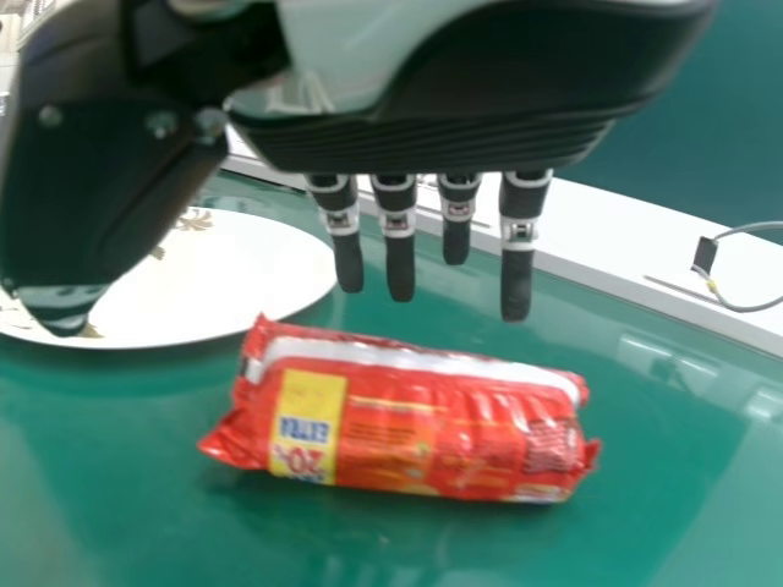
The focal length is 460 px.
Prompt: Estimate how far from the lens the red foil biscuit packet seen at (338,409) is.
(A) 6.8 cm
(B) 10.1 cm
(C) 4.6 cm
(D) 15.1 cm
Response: (D)

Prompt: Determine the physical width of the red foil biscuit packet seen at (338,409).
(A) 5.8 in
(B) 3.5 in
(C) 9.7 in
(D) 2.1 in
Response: (D)

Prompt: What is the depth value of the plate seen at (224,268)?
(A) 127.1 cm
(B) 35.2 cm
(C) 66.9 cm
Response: (B)

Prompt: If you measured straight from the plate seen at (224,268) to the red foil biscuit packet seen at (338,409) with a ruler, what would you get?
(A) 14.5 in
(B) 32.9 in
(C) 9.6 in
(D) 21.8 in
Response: (C)

